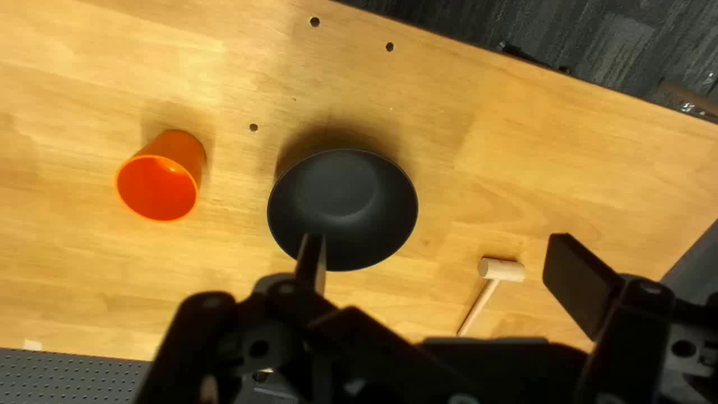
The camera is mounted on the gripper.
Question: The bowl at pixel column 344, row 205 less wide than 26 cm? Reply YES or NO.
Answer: YES

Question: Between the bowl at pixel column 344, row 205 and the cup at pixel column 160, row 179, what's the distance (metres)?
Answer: 0.213

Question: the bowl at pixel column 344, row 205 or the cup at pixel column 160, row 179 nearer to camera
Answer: cup

